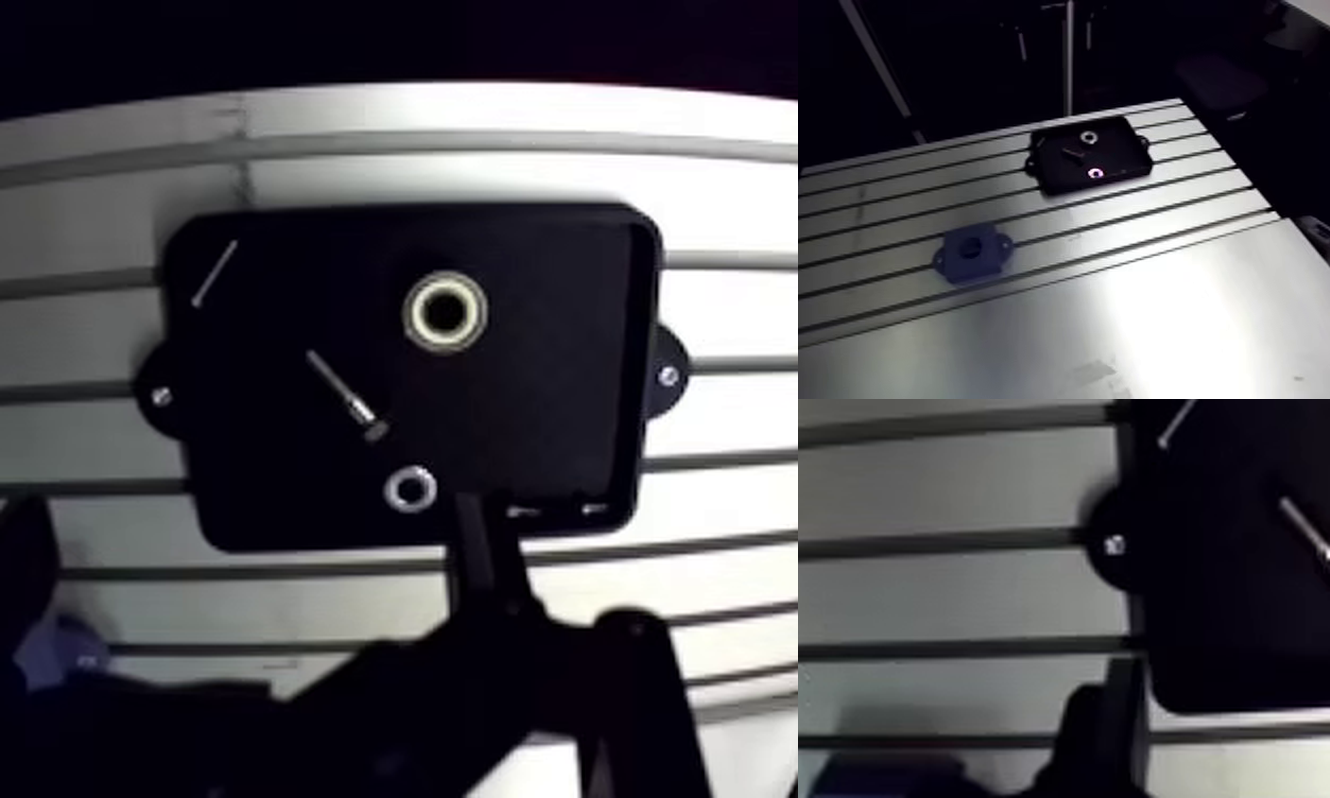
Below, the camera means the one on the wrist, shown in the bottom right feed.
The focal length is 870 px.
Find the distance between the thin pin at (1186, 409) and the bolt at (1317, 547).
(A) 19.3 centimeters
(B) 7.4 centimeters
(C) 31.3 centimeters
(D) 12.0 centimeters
(B) 7.4 centimeters
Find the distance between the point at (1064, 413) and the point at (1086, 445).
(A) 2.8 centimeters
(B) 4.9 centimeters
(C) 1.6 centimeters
(C) 1.6 centimeters
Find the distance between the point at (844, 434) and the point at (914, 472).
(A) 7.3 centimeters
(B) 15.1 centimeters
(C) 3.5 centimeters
(C) 3.5 centimeters
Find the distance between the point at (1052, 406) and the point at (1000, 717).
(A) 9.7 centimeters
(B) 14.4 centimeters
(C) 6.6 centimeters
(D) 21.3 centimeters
(B) 14.4 centimeters
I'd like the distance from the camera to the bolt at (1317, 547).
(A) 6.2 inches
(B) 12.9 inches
(B) 12.9 inches
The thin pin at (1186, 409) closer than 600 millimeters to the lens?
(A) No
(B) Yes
(B) Yes
